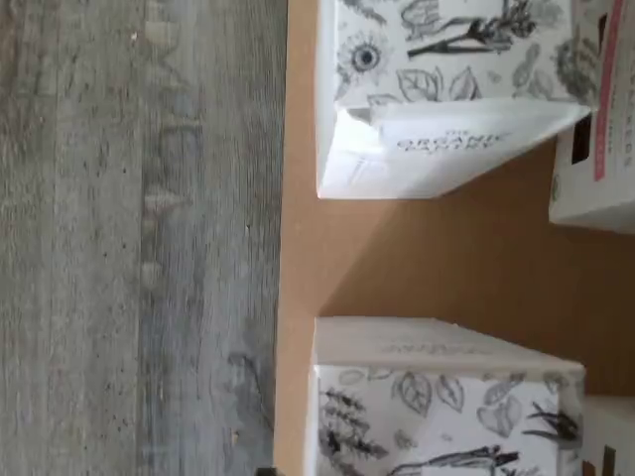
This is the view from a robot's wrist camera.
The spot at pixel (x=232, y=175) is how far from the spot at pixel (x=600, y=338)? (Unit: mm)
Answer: 241 mm
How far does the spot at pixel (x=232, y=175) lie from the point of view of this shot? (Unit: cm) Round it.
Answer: 39 cm
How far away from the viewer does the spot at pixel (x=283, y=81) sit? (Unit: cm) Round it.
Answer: 40 cm
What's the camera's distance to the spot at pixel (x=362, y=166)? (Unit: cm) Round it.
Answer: 21 cm
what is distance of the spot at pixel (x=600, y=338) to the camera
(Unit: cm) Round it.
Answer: 32 cm
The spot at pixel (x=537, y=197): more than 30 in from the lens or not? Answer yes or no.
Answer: no
